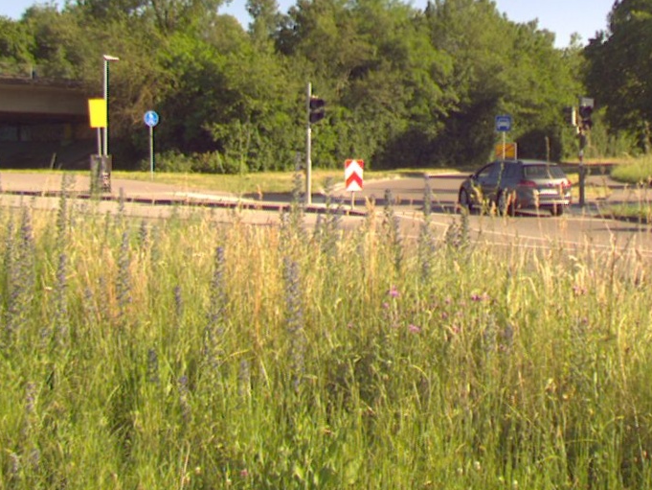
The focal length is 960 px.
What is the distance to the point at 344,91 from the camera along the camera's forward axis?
6949 centimetres

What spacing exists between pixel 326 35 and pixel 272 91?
11.1 metres

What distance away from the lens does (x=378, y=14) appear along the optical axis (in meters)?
73.3

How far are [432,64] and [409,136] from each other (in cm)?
562

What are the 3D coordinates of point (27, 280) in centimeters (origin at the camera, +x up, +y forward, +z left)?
(-23, 682, 206)

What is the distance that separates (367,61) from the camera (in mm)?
70038

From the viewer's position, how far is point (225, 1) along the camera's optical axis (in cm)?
6689

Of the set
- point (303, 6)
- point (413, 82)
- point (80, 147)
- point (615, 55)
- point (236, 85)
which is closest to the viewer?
point (236, 85)

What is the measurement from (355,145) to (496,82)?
17003mm

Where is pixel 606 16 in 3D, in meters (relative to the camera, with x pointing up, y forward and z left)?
(17.83, 74.64, -22.64)

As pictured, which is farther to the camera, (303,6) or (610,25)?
(303,6)

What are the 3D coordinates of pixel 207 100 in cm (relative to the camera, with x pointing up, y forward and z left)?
(935, 6345, 784)

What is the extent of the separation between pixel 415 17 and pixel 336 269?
71.2 m

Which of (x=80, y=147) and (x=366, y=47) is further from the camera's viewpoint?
(x=80, y=147)

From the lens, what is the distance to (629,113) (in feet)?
213

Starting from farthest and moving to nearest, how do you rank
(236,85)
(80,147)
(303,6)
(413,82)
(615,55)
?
(80,147), (303,6), (413,82), (615,55), (236,85)

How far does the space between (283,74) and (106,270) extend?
5991 centimetres

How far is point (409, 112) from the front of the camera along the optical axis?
72830mm

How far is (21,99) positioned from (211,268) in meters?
64.8

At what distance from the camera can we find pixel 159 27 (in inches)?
2541

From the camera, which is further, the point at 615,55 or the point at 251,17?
the point at 251,17

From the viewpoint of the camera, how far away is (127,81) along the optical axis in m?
65.1

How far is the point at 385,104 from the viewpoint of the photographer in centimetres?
6805
